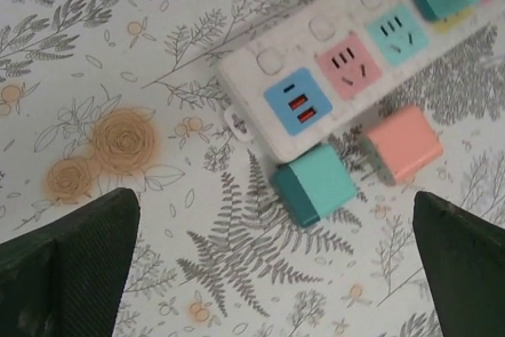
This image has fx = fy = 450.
Prompt: If the teal cube near <315, 185> is towed to the right on screen, is it being pulled toward the pink cube near <402, 144>?
Options: no | yes
Response: yes

Prompt: Turning the picture a quarter turn counterclockwise, is the pink cube near <402, 144> then below or above the teal cube near <315, 185>?
Options: above | below
Response: above

